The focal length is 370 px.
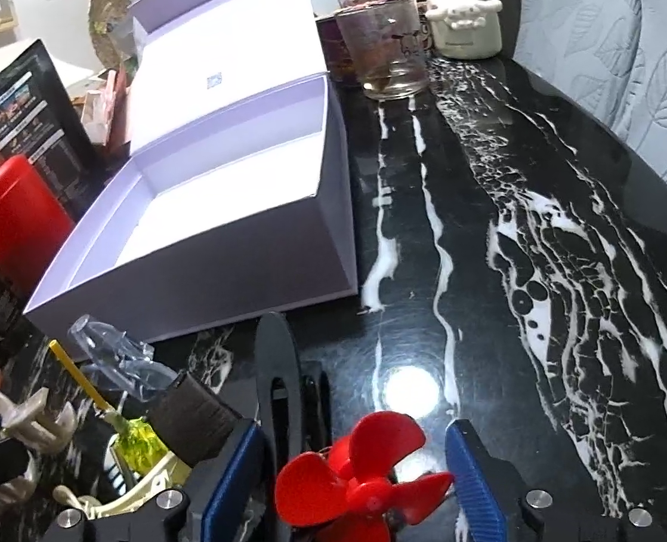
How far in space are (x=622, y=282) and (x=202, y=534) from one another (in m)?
0.190

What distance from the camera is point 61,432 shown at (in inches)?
4.76

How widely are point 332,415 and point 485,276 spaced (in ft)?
0.310

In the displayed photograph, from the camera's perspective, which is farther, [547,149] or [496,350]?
[547,149]

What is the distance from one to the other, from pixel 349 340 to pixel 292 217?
5.9cm

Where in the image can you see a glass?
(392, 52)

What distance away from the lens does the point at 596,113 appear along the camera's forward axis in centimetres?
44.6

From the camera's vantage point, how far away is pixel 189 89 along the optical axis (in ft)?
1.105

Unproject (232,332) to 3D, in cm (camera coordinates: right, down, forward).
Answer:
(-5.4, 3.1, 18.9)

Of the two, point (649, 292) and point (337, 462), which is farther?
point (649, 292)

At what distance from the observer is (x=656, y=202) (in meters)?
0.163

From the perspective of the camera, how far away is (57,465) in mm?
160

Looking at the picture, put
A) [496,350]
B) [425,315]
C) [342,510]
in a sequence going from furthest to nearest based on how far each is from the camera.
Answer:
[425,315]
[496,350]
[342,510]

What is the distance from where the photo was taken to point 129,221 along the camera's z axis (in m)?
0.324

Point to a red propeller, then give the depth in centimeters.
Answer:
[363,494], 8.7 centimeters

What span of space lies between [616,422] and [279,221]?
155 millimetres

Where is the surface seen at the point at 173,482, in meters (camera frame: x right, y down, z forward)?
(-0.065, 0.080, 0.117)

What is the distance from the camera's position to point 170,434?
0.108m

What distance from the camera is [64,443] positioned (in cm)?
12.2

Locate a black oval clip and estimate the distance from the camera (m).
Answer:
[279,399], 0.123 m
